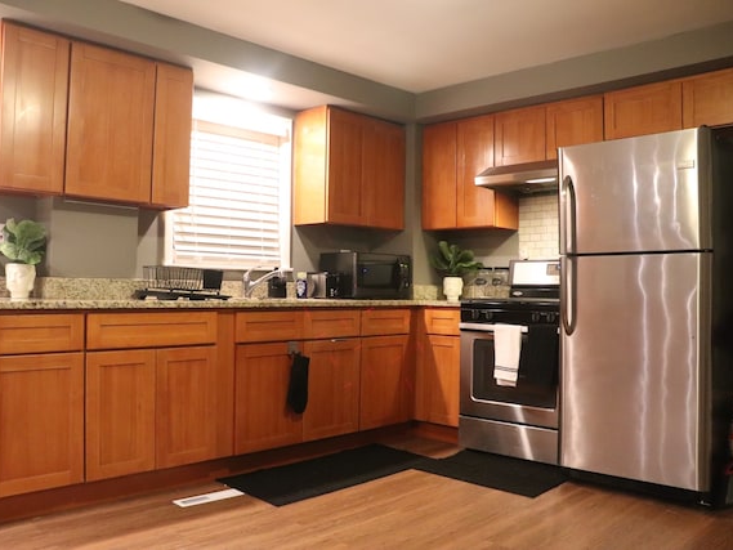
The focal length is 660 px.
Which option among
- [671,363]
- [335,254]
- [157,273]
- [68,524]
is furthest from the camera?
[335,254]

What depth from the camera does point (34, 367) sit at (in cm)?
271

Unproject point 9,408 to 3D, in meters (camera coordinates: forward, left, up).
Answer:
(2.64, 1.44, -0.54)

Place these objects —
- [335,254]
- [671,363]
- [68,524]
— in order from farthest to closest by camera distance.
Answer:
1. [335,254]
2. [671,363]
3. [68,524]

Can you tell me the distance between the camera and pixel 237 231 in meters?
4.46

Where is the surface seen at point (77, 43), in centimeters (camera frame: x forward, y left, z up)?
(332, 146, 117)

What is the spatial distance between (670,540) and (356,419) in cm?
193

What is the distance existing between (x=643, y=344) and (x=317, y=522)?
177 cm

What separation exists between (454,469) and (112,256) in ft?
7.29

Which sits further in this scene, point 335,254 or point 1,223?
point 335,254

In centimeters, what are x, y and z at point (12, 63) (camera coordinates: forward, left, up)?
(311, 169, 101)

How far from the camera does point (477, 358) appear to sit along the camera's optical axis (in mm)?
4115

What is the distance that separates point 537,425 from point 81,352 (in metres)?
2.48

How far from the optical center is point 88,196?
337 cm

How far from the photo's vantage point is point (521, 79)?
4375 mm

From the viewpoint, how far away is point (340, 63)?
4.28m

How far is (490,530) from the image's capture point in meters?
2.76

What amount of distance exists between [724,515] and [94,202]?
11.3ft

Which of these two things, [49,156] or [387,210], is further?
[387,210]

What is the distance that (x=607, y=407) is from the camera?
11.0ft

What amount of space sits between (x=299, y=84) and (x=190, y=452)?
2.32m

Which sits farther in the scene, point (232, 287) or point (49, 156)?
point (232, 287)

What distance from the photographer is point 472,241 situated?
5192 mm
